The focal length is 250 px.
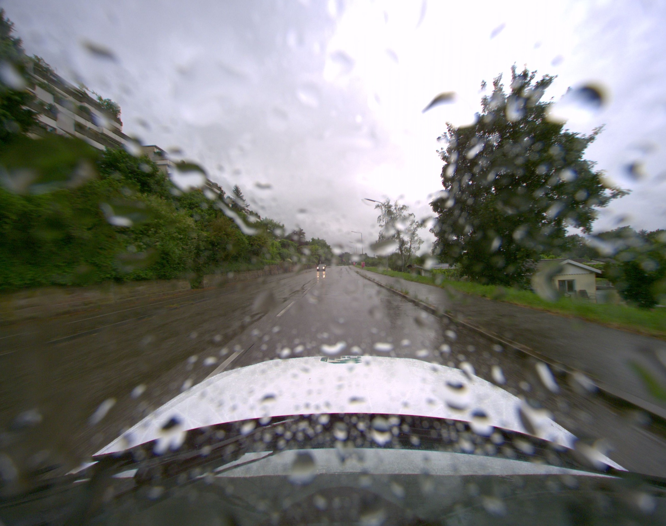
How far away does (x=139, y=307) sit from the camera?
943 centimetres

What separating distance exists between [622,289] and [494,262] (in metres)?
5.48

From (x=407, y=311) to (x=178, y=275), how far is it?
13.0 meters

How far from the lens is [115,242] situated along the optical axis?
10.6m

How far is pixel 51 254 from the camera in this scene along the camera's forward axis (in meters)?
8.41

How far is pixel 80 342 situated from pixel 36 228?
177 inches

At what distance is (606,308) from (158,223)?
58.1 ft

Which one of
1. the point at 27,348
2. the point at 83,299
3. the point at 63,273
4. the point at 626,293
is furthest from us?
the point at 626,293

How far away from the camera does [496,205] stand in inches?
509

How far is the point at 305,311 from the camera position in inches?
314

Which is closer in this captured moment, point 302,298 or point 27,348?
point 27,348

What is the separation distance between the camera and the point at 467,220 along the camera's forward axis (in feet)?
51.6

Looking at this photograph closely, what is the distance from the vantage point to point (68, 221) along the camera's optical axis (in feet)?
27.7

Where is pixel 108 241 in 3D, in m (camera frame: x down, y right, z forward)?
(-0.80, -9.41, 10.22)

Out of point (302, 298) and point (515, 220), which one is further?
point (515, 220)

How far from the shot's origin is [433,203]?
17163 millimetres

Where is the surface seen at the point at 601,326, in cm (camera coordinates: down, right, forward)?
(125, 513, 486)

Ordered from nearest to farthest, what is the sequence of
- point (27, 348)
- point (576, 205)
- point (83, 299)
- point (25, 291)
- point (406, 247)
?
point (27, 348), point (25, 291), point (83, 299), point (576, 205), point (406, 247)

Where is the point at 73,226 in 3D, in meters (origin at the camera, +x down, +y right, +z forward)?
(-1.25, -9.67, 9.11)

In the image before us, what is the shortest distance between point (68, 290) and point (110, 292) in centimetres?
154

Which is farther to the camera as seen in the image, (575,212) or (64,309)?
(575,212)

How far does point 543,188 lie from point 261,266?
86.6ft

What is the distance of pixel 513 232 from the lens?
1615 cm
